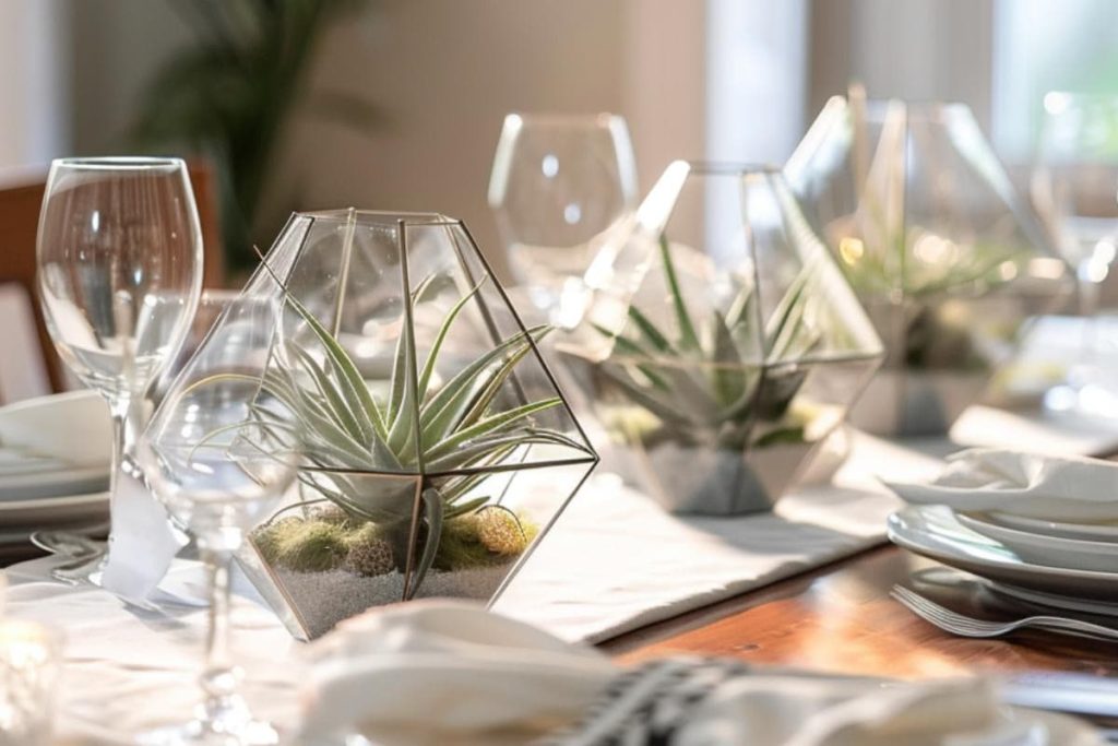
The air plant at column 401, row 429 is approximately 0.5 feet in width.
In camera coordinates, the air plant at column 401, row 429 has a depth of 4.0 feet.
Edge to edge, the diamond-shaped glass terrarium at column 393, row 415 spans 0.6 feet.
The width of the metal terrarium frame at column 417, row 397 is 0.6 feet.
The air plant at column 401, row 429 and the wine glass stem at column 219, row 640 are 0.6 feet apart.
